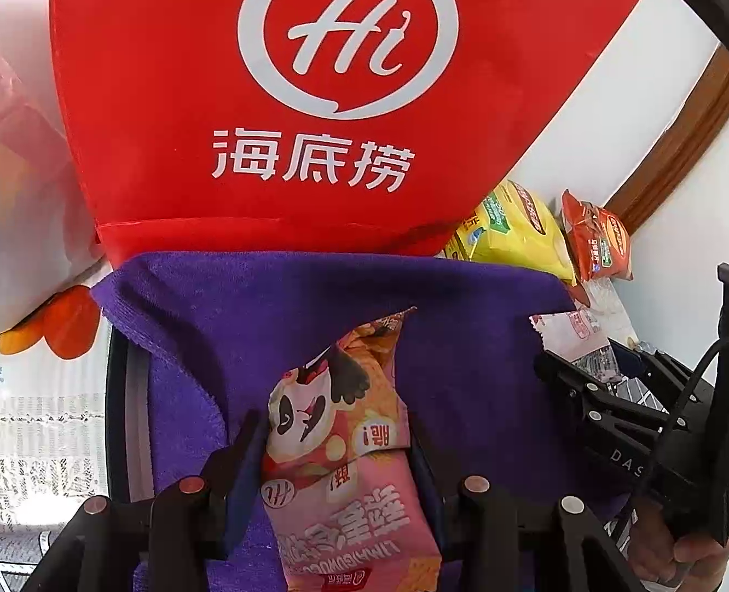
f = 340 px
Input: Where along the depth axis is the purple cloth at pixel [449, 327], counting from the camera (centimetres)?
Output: Estimated at 23 cm.
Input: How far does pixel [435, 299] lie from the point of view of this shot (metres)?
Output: It's roughly 0.23 m from the lens.
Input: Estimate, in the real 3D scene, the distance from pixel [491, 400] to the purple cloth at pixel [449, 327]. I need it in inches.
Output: It's about 2 in.
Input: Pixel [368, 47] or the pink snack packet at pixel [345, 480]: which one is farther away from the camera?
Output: Pixel [368, 47] is the farther one.
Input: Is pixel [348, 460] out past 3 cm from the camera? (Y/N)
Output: Y
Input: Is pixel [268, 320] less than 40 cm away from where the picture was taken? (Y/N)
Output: Y
